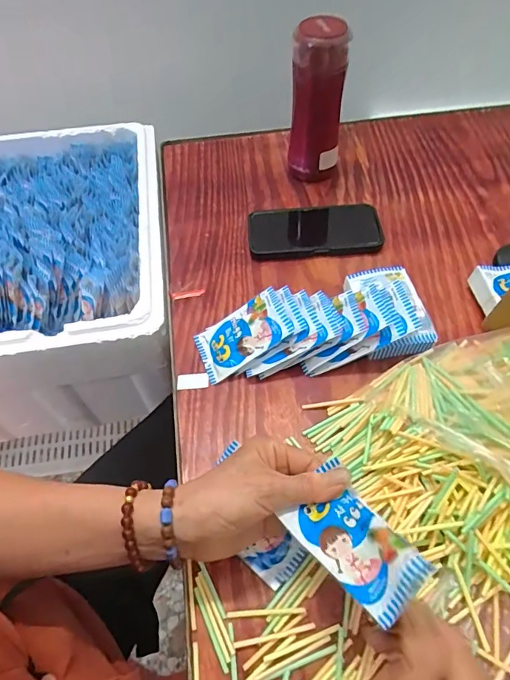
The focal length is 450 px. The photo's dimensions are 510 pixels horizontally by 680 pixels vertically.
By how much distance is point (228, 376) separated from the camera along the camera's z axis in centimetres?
46.8

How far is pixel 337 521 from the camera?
300mm

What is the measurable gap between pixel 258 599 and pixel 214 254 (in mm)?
390

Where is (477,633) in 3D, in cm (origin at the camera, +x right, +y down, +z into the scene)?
(16.5, 21.7, 33.3)

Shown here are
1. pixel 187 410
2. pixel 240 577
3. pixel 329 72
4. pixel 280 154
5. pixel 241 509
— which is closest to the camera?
pixel 241 509

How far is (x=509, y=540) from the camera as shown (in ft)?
1.13

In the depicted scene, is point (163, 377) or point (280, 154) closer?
point (163, 377)

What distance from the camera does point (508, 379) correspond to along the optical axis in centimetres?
39.8

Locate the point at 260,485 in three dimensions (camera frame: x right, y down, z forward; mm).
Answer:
(4, 98, 302)

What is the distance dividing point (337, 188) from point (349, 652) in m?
0.55

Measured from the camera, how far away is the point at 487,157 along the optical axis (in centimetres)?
67.4

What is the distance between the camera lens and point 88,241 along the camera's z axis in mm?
618

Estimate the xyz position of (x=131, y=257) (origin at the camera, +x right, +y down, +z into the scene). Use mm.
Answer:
(-155, -104, 562)

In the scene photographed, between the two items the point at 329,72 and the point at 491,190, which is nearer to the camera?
the point at 329,72

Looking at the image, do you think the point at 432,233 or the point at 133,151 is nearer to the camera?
the point at 432,233

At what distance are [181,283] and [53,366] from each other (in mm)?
179

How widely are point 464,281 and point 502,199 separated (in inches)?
6.79

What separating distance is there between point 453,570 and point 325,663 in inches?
4.68

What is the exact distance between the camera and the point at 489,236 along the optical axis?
57.5 centimetres

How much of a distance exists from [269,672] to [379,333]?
294mm

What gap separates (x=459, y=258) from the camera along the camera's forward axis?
1.816 feet

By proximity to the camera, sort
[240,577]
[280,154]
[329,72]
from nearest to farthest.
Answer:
[240,577]
[329,72]
[280,154]

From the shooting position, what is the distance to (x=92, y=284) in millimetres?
587
